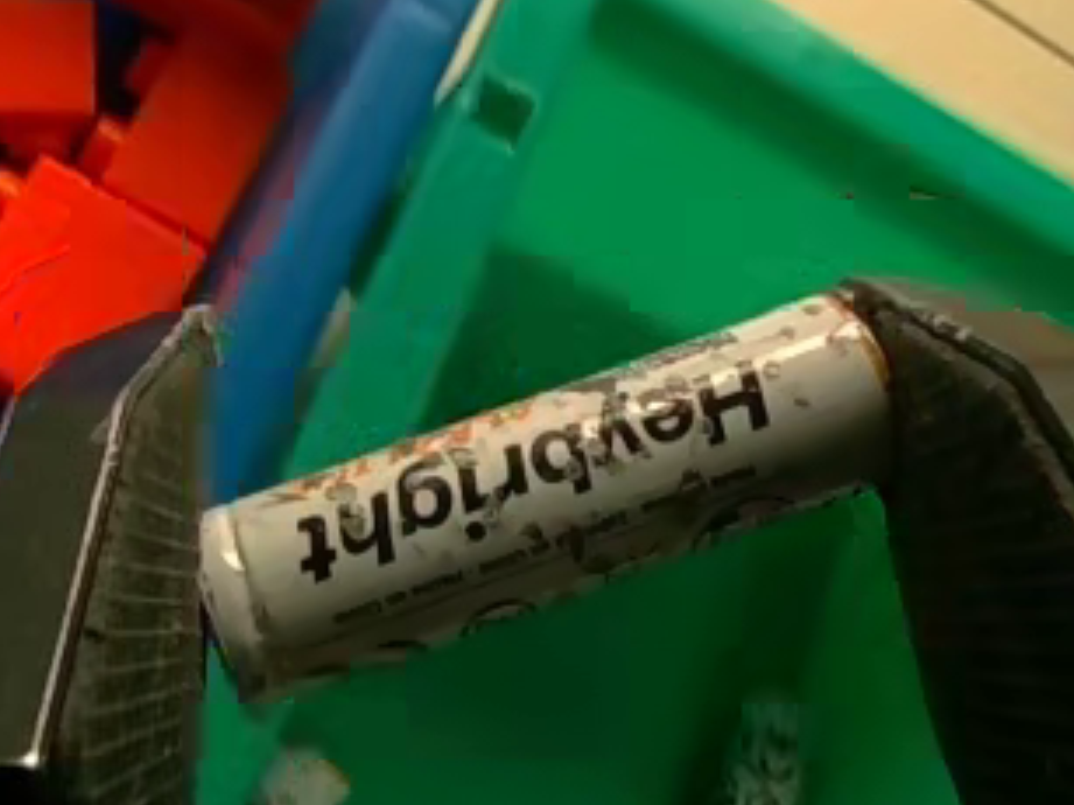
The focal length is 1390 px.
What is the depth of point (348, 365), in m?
0.15
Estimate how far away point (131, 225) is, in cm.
18.8
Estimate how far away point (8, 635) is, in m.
0.06
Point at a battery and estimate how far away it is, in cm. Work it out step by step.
Location: (432, 537)
Edge pixels: (514, 402), (580, 590)
Apparent size = sqrt((580 - 514)^2 + (590 - 402)^2) = 199 px
Real size: about 1.4 cm
Depth = focal length * real size / apparent size = 1390 * 1.4 / 199 = 9.8 cm
